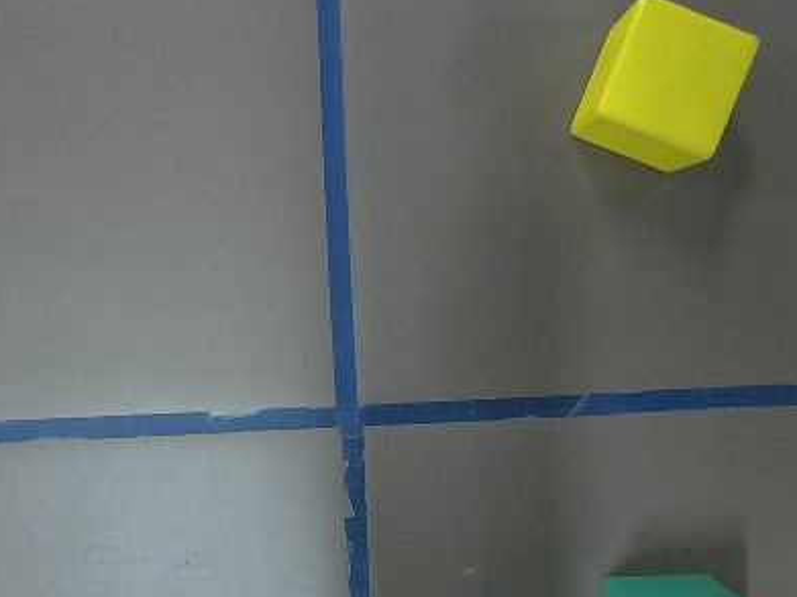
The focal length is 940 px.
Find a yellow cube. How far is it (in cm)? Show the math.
Position in the image: (671, 68)
Edges: (636, 158), (694, 12)
Size in the image = sqrt((694 - 636)^2 + (158 - 12)^2) = 157 px
Real size ≈ 5.9 cm
Distance from the camera = focal length * real size / size in the image = 940 * 5.9 / 157 = 35.3 cm
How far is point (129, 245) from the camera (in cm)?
41.8
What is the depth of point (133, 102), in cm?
41.1
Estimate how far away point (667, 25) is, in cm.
35.9
